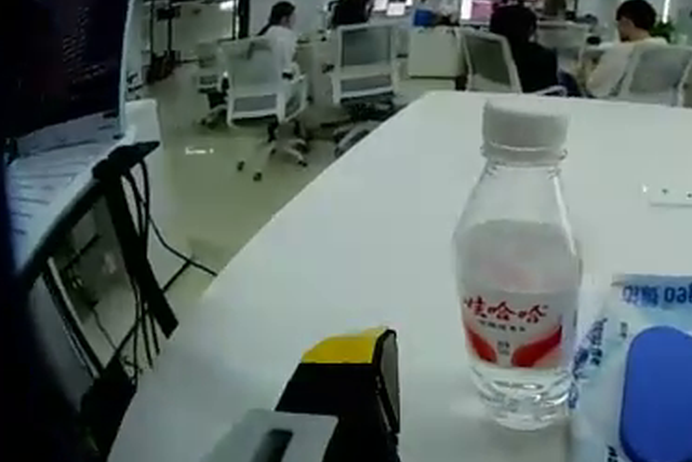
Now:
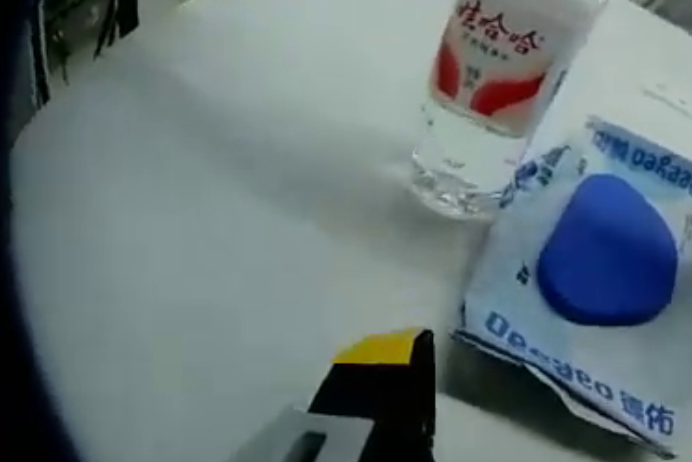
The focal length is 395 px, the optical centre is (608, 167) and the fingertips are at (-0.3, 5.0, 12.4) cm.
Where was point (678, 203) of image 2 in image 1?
out of view
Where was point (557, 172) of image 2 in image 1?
[604, 348]
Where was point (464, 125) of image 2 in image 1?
[514, 376]
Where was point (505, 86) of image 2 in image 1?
[533, 346]
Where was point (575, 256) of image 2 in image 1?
[648, 416]
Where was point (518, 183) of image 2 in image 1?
[576, 374]
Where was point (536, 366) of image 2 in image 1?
out of view
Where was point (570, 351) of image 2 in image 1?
out of view
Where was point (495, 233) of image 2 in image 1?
[576, 433]
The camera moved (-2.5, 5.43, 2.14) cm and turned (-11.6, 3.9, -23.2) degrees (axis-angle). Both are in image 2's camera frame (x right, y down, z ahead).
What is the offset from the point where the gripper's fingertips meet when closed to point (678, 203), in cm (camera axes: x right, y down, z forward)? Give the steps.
In image 1: out of view, so can't triangulate
Estimated depth ≈ 27.2 cm
Right of the camera = (x − centre x) × depth ÷ focal length = (678 − 608) × 27.2 ÷ 395 = 4.8 cm
Down from the camera = (y − centre y) × depth ÷ focal length = (203 − 167) × 27.2 ÷ 395 = 2.5 cm
Offset = (right, down, depth) − fingertips = (4.8, 2.5, 27.2) − (-0.3, 5.0, 12.4) = (5.1, -2.5, 14.8) cm
Between the fingers? no
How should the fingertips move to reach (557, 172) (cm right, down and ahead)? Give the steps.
In image 1: (604, 348)
Lens distortion: too large to triangulate
Estimated depth ≈ 24.0 cm
Right of the camera = (x − centre x) × depth ÷ focal length = (557 − 608) × 24.0 ÷ 395 = -3.1 cm
Down from the camera = (y − centre y) × depth ÷ focal length = (172 − 167) × 24.0 ÷ 395 = 0.3 cm
Offset = (right, down, depth) − fingertips = (-3.1, 0.3, 24.0) − (-0.3, 5.0, 12.4) = (-2.8, -4.7, 11.6) cm
Between the fingers? no
